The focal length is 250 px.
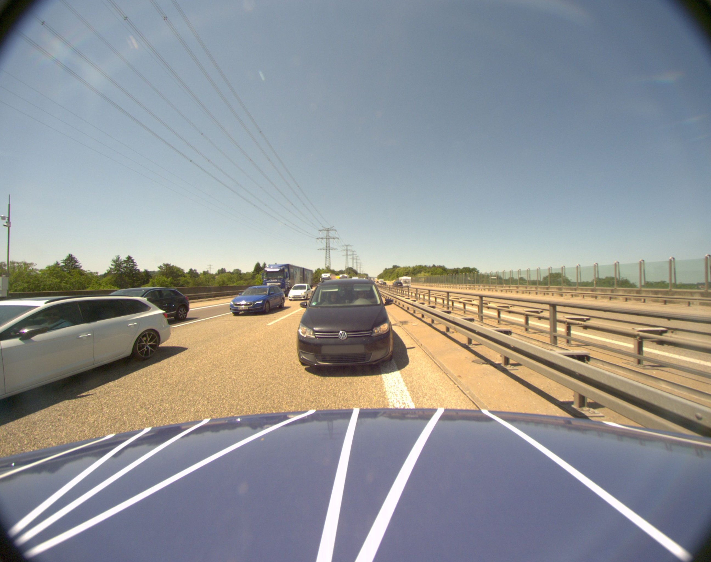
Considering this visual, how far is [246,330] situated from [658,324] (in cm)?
1666

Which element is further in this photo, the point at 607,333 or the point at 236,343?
the point at 236,343

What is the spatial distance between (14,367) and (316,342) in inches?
153

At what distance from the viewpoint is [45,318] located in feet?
12.5

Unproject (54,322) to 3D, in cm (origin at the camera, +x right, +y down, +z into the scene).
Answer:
(-495, 63, 409)

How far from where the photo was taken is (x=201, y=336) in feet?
27.2

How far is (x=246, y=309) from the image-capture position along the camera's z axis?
11961 millimetres

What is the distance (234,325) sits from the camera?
10301 mm

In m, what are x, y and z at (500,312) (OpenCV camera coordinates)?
(4.54, 0.90, 7.87)

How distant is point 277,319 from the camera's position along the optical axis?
11567 mm

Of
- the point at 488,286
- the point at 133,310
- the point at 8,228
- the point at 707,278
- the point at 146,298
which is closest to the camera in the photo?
the point at 133,310

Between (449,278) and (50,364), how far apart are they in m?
70.1

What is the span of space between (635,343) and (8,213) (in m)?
22.7

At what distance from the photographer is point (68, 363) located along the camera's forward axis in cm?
385

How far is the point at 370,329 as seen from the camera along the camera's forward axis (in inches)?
160

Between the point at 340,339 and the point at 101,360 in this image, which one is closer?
the point at 340,339

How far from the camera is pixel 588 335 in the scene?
4.76 metres

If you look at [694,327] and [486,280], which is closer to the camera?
[694,327]

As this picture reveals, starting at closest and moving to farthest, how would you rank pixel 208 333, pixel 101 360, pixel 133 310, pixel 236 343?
pixel 101 360 < pixel 133 310 < pixel 236 343 < pixel 208 333

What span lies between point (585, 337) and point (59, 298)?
23.3 m

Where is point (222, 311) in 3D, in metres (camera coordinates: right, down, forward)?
(-8.45, 1.72, 15.71)

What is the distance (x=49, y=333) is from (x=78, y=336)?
355 mm

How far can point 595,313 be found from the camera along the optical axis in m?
14.0
